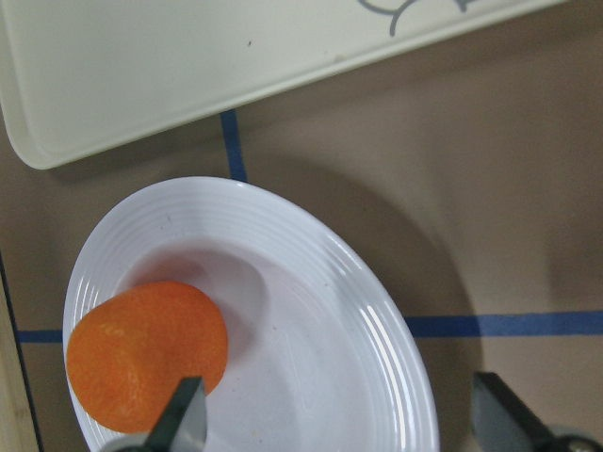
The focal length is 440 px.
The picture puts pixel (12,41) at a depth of 0.30 m.
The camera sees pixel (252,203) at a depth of 0.20 m.
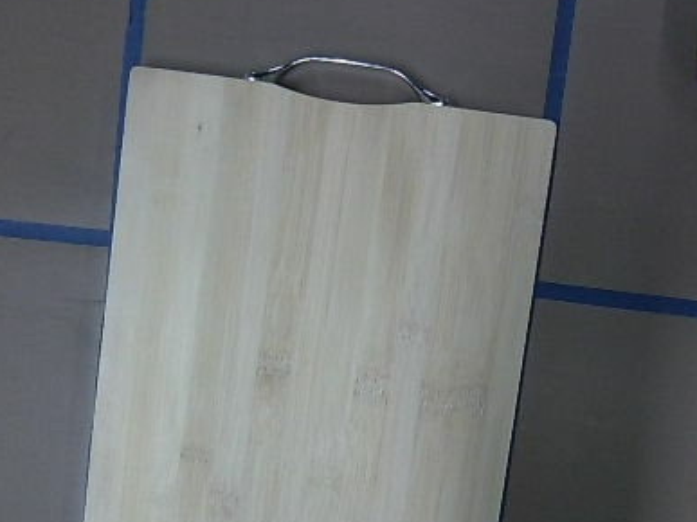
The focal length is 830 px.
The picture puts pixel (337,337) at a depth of 0.48 m.
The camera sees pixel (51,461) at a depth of 0.51 m.
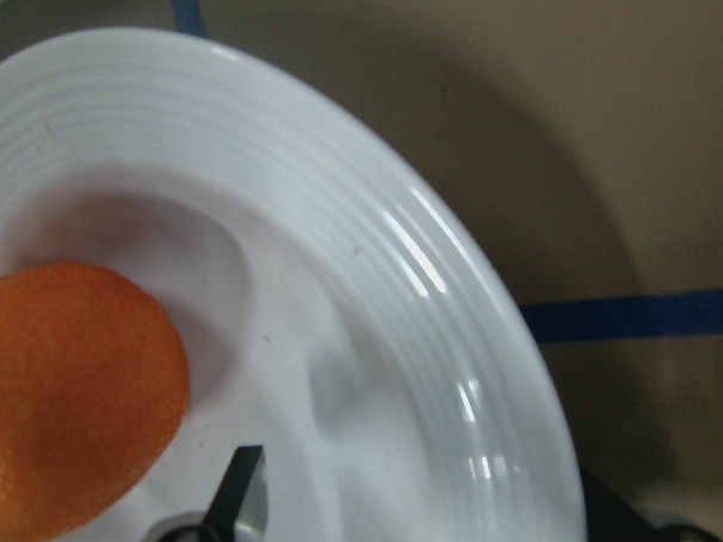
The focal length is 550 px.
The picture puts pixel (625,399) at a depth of 0.13 m.
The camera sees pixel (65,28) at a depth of 0.17 m.
